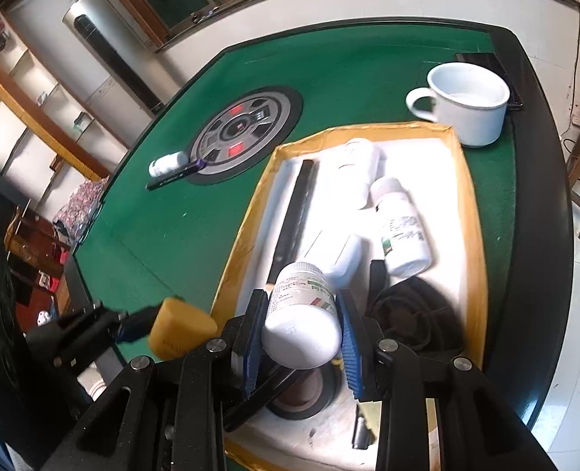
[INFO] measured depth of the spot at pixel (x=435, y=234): 18.4 cm
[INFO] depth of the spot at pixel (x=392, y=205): 18.3 cm
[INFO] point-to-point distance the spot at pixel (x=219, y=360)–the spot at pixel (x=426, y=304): 12.2 cm
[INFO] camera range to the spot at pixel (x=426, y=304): 13.5 cm
